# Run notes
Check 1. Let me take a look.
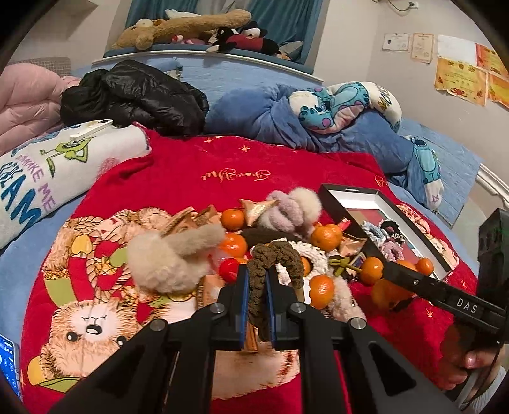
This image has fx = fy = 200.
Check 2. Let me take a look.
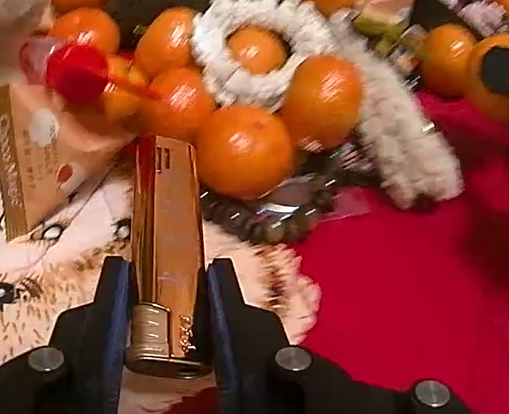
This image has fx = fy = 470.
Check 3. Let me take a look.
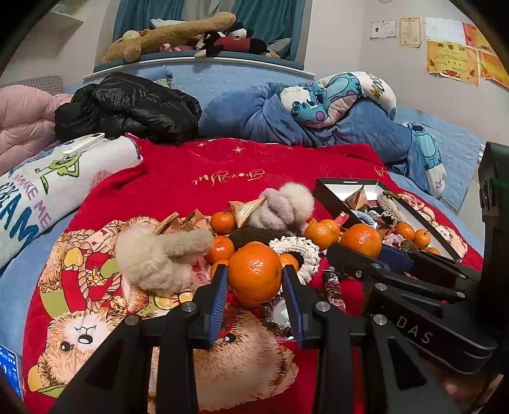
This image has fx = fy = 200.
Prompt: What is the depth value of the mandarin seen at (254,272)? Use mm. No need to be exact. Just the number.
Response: 109

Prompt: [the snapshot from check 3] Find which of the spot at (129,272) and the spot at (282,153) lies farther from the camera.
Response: spot at (282,153)

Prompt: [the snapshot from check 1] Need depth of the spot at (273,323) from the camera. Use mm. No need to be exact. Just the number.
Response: 69

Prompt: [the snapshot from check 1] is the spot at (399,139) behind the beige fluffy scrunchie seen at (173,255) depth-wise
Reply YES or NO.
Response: YES

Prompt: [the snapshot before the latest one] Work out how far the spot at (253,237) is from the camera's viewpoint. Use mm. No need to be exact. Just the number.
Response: 175

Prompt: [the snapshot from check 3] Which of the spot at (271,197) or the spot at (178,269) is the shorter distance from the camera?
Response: spot at (178,269)

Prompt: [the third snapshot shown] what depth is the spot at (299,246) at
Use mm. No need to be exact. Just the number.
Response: 224

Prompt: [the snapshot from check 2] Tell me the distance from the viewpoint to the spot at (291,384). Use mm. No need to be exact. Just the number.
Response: 80

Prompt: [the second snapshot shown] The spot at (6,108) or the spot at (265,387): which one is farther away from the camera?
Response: spot at (6,108)

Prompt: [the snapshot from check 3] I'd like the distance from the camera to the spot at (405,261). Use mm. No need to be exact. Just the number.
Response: 123

